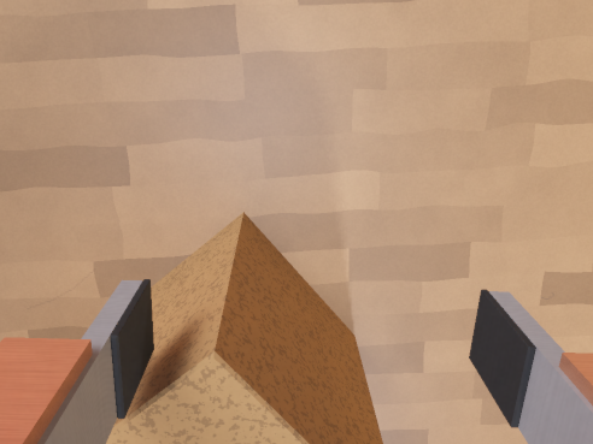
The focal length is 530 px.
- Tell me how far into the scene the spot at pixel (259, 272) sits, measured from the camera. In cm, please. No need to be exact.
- Around 17 cm.
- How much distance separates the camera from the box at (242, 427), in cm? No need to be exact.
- Estimated at 11 cm.
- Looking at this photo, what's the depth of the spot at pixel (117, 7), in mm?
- Its depth is about 179 mm.
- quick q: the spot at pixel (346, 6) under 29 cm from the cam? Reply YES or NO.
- YES.
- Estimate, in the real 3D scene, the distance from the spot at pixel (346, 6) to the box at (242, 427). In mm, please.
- Somewhere around 139 mm.
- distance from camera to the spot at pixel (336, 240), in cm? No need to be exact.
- Its depth is about 21 cm.
